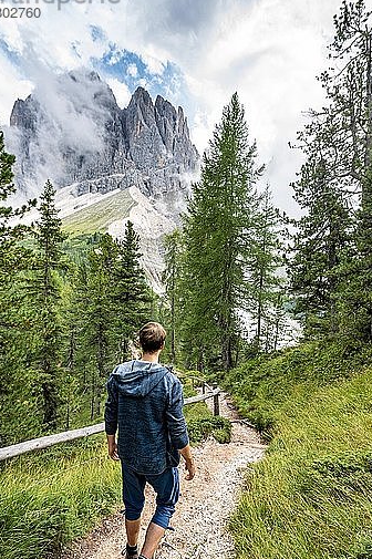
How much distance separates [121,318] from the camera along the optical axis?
70.5 ft

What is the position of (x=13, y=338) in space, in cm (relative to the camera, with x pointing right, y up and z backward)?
(-591, -202, -1101)

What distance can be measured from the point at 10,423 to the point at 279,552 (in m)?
10.1

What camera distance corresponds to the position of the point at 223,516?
4.34 meters

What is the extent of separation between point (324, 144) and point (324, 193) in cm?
220

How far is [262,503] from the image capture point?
404 centimetres

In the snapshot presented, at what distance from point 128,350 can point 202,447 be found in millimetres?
18502

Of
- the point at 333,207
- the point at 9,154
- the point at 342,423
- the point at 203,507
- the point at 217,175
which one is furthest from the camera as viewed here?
the point at 217,175

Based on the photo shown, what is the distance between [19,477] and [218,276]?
567 inches

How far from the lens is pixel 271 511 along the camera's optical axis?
377 centimetres

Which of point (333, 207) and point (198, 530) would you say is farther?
point (333, 207)

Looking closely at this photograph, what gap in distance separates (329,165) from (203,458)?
1327cm

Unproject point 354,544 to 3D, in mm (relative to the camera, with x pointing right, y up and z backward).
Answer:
(1347, -2114, -2545)

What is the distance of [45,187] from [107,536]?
58.4 feet

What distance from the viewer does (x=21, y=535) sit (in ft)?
10.3

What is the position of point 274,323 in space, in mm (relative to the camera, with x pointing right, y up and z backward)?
(5943, -3020, -22066)

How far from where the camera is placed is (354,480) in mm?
3768

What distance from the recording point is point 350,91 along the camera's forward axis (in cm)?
1407

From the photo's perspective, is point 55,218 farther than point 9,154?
Yes

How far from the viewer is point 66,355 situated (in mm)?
31447

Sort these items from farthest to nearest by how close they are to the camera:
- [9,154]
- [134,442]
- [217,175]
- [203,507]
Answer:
[217,175] > [9,154] > [203,507] > [134,442]

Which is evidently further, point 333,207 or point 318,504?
point 333,207

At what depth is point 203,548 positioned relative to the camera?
3.64 meters
